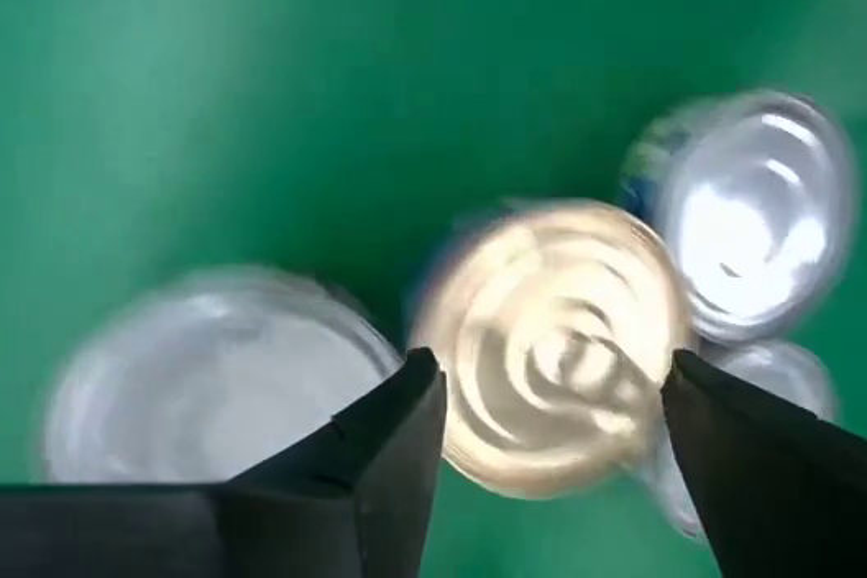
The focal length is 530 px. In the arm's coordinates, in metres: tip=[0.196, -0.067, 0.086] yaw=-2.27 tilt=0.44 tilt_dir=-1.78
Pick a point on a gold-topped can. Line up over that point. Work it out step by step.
Gold-topped can: pixel (547, 342)
Where the gripper would land: (516, 357)
Offset right in the image ≈ 0.007 m
Offset up in the image ≈ 0.004 m
Image right, in the arm's axes = (cos(yaw), sin(yaw)) = (cos(-2.27), sin(-2.27)) = (-0.644, -0.765)
Image up, in the arm's axes = (-sin(yaw), cos(yaw)) = (0.765, -0.644)
Move = offset right × image right + offset up × image up = 0.007 × (-0.644, -0.765) + 0.004 × (0.765, -0.644) = (-0.001, -0.008) m
New position = tip + move = (0.196, -0.067) + (-0.001, -0.008) = (0.195, -0.075) m
Length of the move = √((-0.001)² + (-0.008)²) = 0.008 m
Lined up before moving (within 0.02 m)? 0.008 < 0.02, so yes
